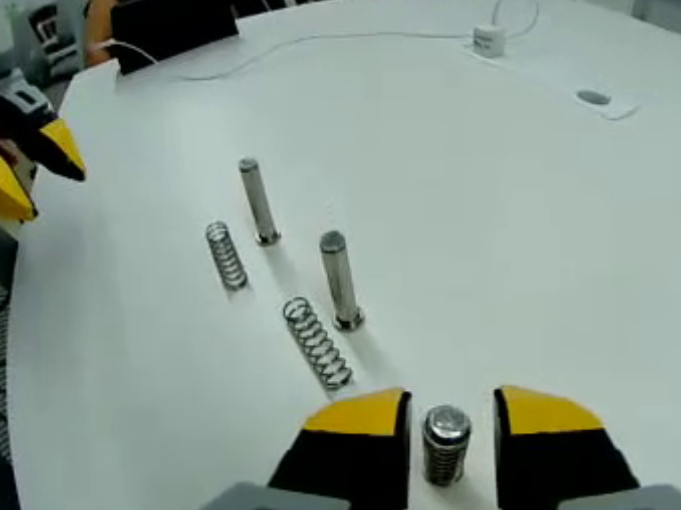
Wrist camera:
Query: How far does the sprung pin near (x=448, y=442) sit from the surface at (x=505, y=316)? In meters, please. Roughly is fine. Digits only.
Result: 0.11
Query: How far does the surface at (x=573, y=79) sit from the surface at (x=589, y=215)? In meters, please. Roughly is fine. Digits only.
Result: 0.28
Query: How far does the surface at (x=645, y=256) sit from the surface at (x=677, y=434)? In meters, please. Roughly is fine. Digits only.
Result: 0.13
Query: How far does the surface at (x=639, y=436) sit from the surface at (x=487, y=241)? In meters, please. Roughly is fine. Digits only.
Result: 0.15
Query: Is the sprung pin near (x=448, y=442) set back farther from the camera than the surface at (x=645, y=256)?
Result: Nope
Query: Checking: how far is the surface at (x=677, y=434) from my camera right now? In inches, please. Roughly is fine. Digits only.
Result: 6
